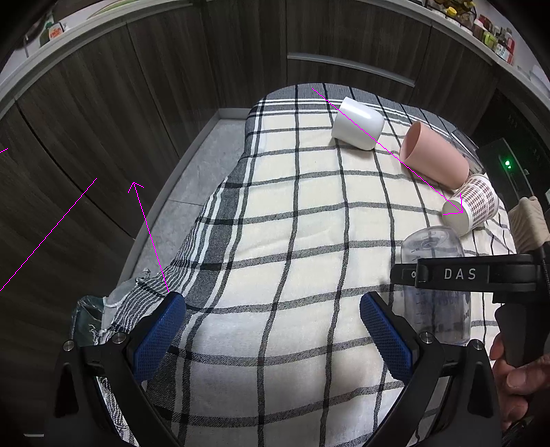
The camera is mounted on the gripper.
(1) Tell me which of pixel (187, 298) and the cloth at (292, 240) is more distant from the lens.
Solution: cloth at (292, 240)
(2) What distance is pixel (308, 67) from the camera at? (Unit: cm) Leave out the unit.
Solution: 71.7
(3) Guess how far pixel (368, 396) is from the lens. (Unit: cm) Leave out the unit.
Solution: 13.7
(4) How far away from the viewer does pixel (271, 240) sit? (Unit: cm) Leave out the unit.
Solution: 21.7
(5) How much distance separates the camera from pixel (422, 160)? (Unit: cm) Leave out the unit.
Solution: 22.4
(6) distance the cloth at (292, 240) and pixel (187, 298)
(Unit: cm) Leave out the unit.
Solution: 11.9
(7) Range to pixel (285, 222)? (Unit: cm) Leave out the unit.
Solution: 22.6
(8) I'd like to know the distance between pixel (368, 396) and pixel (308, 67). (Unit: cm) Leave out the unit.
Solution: 106.5
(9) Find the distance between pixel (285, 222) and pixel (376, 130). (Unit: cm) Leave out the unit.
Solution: 17.7
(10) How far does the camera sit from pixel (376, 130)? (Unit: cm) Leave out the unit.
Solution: 23.4
